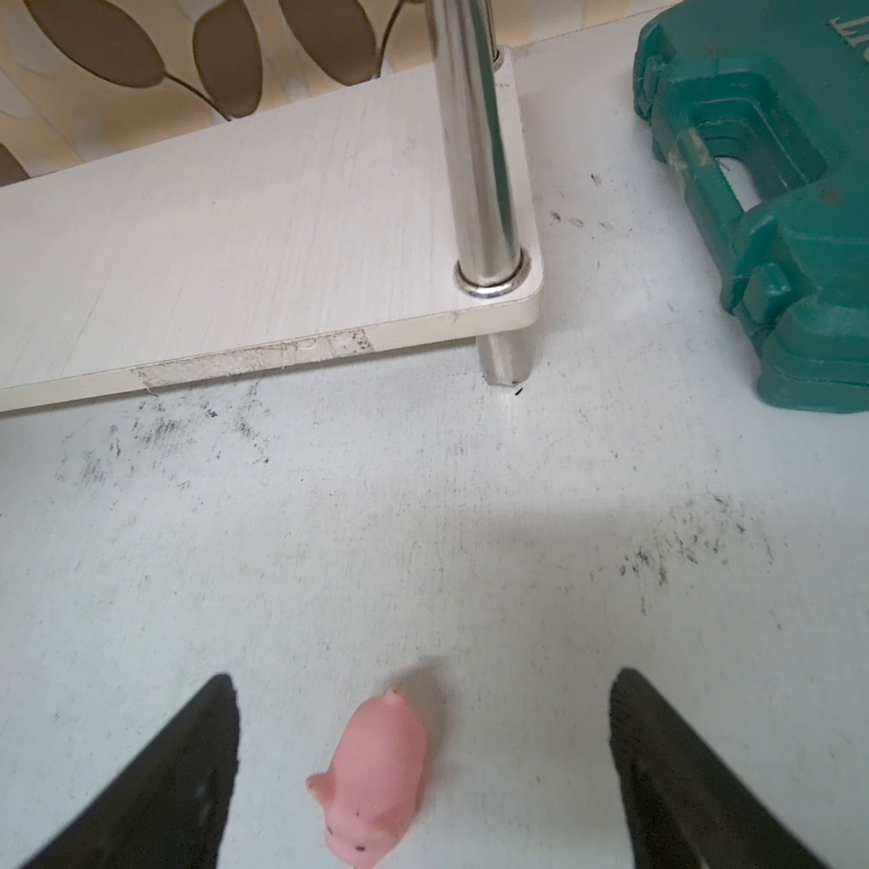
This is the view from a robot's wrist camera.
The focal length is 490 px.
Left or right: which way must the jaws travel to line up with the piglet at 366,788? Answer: Left.
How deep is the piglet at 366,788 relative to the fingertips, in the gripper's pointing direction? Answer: 1.3 inches.
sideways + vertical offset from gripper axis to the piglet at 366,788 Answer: Left by 0.7 inches and down by 3.4 inches.
